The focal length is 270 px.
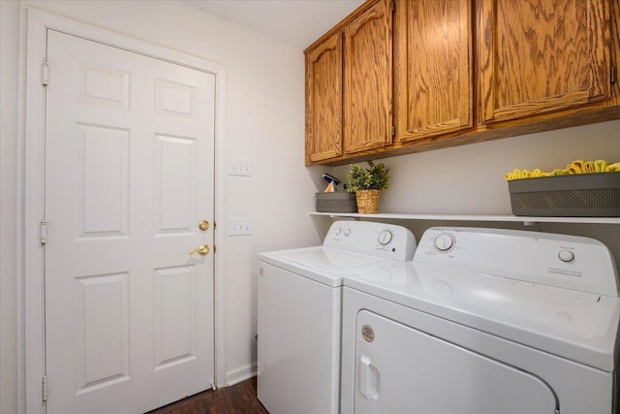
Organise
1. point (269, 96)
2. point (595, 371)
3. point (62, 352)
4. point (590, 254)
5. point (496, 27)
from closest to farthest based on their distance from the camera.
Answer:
1. point (595, 371)
2. point (590, 254)
3. point (496, 27)
4. point (62, 352)
5. point (269, 96)

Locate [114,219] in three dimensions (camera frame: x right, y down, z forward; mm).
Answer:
(-1034, 67, 1447)

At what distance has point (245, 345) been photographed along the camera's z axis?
1.87m

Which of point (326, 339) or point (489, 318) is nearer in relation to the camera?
point (489, 318)

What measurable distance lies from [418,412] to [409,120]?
4.08 feet

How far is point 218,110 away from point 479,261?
1.65 meters

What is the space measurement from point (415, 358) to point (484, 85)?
1.09 meters

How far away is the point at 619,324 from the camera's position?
26.1 inches

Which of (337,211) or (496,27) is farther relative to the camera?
(337,211)

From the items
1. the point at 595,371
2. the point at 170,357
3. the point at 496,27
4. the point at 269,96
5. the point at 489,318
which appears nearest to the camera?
the point at 595,371

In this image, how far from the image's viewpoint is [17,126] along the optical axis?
1.24 metres

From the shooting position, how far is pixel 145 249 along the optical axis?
5.03ft

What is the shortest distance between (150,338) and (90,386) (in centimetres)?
32

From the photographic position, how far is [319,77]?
203 centimetres

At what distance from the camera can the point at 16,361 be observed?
4.09 ft

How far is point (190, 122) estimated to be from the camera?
166 centimetres

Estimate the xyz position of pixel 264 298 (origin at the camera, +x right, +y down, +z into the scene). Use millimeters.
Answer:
(-256, 518, 1555)

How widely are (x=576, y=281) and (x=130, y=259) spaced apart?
6.38ft

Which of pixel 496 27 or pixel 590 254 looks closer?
pixel 590 254

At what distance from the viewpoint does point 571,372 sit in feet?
1.87

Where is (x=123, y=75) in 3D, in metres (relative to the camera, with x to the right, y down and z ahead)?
(-1.00, -0.71, 1.47)

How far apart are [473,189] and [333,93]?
3.53 feet

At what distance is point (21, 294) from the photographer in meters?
1.25
